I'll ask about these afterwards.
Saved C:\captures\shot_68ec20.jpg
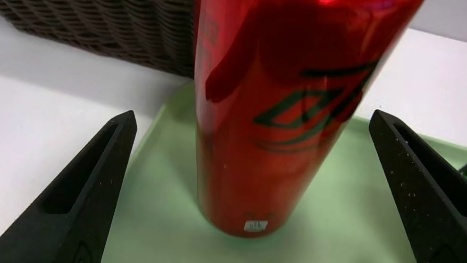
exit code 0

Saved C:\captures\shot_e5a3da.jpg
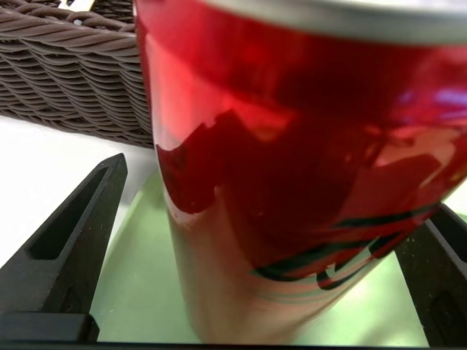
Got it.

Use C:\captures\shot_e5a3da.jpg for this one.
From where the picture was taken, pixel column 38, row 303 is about 6.4 cm away.
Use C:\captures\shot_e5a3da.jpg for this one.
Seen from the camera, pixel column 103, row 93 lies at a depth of 16.7 cm.
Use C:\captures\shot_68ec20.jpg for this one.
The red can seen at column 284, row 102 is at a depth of 8.0 cm.
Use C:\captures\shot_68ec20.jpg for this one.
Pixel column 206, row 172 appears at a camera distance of 13.2 cm.
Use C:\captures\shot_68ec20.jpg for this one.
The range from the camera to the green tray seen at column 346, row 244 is 17.9 cm.
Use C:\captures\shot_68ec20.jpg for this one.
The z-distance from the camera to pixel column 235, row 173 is 11.5 cm.
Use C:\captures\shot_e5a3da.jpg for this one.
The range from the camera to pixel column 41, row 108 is 20.2 cm.
